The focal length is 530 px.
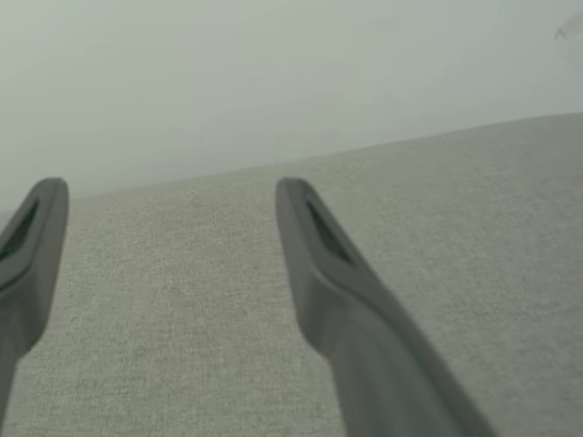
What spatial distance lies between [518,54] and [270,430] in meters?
0.561

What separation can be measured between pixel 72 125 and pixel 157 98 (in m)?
0.119

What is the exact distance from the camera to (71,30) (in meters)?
0.568

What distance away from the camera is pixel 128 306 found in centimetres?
33.2

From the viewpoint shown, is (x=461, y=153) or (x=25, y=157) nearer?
(x=461, y=153)

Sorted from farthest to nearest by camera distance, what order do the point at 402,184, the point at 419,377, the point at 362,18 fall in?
the point at 362,18 → the point at 402,184 → the point at 419,377

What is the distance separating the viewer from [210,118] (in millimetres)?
649

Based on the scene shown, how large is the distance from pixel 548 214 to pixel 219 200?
231mm

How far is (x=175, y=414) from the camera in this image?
0.870 ft

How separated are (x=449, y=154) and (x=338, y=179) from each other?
0.316 feet

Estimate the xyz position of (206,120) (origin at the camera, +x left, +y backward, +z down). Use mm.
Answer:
(106, -649, -124)

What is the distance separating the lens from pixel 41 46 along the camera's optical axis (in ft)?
1.877

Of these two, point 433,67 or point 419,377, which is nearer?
point 419,377

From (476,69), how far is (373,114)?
125 mm

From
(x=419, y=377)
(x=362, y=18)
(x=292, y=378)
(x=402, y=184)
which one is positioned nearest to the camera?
(x=419, y=377)

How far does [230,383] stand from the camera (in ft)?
0.915

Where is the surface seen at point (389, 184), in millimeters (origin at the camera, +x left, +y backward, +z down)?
(-73, -436, -28)

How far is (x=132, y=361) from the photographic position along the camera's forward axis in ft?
0.968

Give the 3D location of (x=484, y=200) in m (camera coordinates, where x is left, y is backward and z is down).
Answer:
(-0.130, -0.401, -0.014)

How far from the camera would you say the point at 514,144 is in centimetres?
47.8

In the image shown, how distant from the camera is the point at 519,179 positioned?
0.421 metres

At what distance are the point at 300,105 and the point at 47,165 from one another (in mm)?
342
